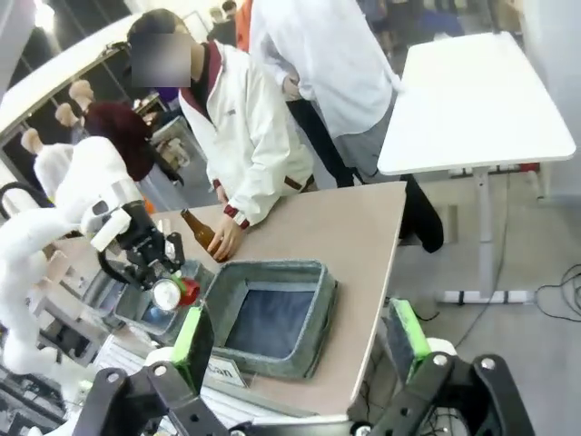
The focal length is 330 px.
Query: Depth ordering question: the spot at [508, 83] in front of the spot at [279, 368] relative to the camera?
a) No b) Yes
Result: a)
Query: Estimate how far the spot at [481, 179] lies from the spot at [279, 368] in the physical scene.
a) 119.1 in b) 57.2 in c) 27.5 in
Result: c)
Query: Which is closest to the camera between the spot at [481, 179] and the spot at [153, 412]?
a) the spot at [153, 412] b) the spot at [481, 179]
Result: a)
